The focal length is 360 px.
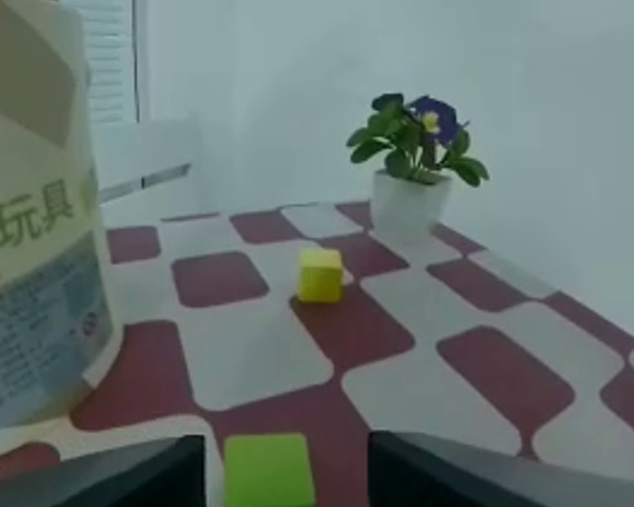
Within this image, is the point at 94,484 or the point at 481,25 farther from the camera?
the point at 481,25

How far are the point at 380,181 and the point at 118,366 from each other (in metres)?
0.286

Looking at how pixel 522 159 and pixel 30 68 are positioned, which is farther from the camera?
pixel 522 159

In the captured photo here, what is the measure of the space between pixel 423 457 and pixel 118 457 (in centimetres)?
7.1

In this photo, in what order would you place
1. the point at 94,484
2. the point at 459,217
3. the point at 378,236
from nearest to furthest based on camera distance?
the point at 94,484 < the point at 378,236 < the point at 459,217

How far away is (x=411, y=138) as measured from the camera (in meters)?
0.314

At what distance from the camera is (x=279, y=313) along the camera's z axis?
25.1 centimetres

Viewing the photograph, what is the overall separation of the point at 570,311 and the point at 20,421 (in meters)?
0.389

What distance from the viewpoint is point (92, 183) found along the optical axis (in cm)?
16.1

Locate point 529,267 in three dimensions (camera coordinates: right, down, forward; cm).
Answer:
(45.7, 2.9, 72.5)

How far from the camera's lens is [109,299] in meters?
0.184

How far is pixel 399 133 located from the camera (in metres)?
0.315

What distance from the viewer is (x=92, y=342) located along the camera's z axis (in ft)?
0.534

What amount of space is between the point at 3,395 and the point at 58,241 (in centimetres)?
7.1

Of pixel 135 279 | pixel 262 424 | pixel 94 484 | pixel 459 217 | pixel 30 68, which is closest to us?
pixel 94 484

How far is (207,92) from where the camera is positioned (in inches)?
30.50

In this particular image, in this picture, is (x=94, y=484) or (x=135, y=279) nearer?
(x=94, y=484)

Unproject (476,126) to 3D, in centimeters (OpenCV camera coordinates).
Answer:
(31.8, -25.3, 67.4)

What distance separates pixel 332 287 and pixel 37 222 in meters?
0.190

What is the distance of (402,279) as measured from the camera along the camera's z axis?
0.309m

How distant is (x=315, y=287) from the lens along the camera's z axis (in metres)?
0.261

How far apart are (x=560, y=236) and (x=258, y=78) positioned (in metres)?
0.765

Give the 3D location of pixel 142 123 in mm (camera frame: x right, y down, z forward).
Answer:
(-321, -244, 611)
